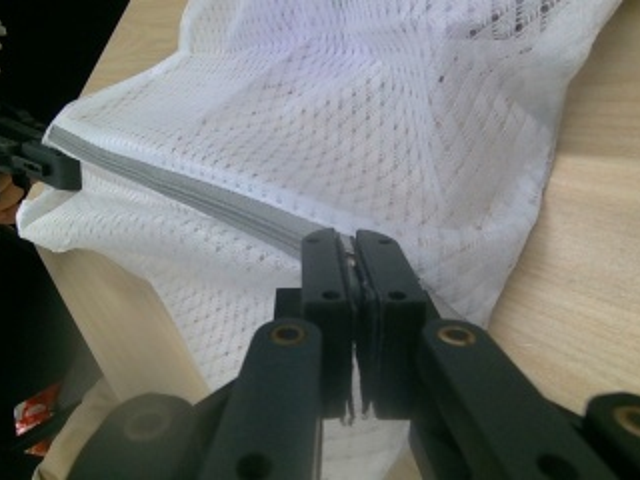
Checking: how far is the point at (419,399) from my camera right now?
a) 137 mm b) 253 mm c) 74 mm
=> c
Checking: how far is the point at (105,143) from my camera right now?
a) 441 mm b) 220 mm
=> b
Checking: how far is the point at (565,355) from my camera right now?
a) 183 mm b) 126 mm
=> b
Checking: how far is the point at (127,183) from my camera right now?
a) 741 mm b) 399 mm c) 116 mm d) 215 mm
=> d
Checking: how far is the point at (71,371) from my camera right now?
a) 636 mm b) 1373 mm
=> b
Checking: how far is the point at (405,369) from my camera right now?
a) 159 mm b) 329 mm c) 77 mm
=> c
